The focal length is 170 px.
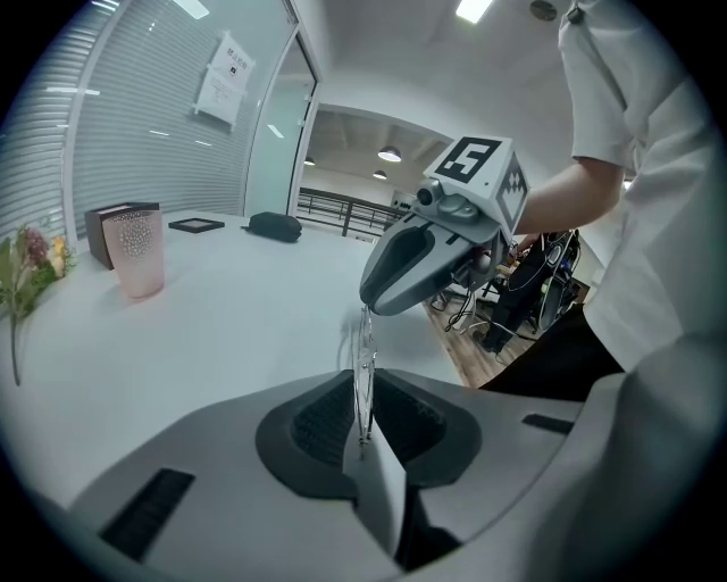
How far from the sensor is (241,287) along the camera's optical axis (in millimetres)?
211

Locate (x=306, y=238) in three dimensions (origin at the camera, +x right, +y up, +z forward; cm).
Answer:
(-17.7, 15.7, 51.7)

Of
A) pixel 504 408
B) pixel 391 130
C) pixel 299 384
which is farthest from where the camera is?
pixel 391 130

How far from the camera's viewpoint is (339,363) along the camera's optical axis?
150 mm

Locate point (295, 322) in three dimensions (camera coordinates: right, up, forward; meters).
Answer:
(-0.074, -0.039, 0.184)

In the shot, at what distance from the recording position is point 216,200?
0.763m

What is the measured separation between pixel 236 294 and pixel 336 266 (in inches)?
8.27

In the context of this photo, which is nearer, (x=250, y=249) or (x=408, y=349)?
(x=408, y=349)

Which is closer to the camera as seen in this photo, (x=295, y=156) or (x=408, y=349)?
(x=408, y=349)

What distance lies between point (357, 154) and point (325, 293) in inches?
200.13

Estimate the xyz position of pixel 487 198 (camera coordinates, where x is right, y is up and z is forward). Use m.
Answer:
(0.093, 0.066, 0.102)

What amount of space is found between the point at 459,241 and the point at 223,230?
1.911 ft

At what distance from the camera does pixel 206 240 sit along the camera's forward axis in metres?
0.319

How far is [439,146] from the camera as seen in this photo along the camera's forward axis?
3.171 meters

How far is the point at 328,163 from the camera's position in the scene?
4156 millimetres

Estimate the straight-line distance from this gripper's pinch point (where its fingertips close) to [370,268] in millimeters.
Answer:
97

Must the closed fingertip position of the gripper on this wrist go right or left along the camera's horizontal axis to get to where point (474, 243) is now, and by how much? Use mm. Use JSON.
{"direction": "right", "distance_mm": 85}

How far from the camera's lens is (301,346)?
0.156 m

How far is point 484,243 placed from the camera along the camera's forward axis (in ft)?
0.393

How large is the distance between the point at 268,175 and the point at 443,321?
7.159ft

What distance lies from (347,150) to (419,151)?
1892mm

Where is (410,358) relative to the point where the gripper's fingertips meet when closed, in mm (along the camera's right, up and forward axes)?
(45, -24, 66)

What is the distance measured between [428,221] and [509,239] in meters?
0.080

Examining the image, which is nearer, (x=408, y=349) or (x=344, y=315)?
(x=408, y=349)

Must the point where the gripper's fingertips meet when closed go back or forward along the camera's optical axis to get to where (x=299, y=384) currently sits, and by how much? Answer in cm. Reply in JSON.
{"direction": "back", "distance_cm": 2.9}

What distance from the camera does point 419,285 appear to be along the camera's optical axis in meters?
0.139

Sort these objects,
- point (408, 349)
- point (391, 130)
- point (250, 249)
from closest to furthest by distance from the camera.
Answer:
1. point (408, 349)
2. point (250, 249)
3. point (391, 130)
